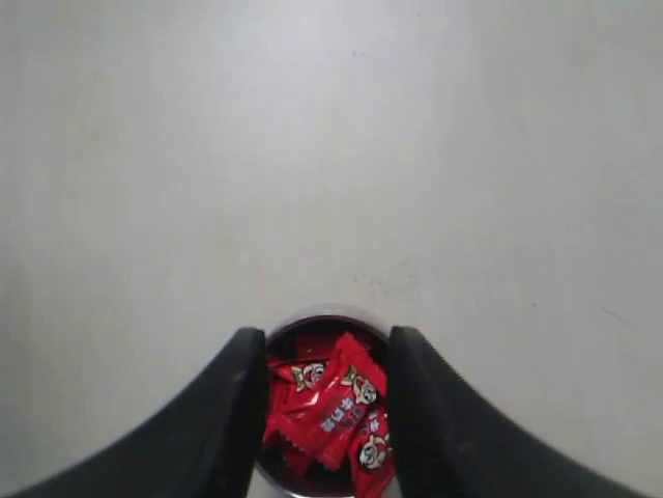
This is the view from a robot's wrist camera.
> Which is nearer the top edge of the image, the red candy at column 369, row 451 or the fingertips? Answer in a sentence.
The fingertips are closer to the top edge than the red candy at column 369, row 451.
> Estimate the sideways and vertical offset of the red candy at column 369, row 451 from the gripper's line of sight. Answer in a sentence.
You point straight at the red candy at column 369, row 451 after moving 0.6 inches to the right and 2.5 inches down.
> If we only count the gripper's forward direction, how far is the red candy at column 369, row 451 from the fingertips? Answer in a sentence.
Only counting the approach direction, the red candy at column 369, row 451 is forward of the fingertip plane by 1.5 inches.
